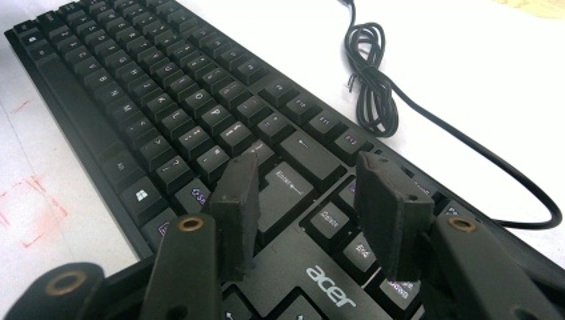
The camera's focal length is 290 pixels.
* **sensor-to-spot at pixel [112, 62] distance:** 0.202m
* **range to the spot at pixel [399, 307]:** 0.111m
* **the spot at pixel [323, 290] distance to camera:** 0.118m
* **distance from camera to the spot at pixel [187, 124]:** 0.167m
* **the spot at pixel [103, 247] minus the spot at pixel [99, 270] depth:** 0.089m
* **the spot at pixel [113, 300] depth (from camera):** 0.060m
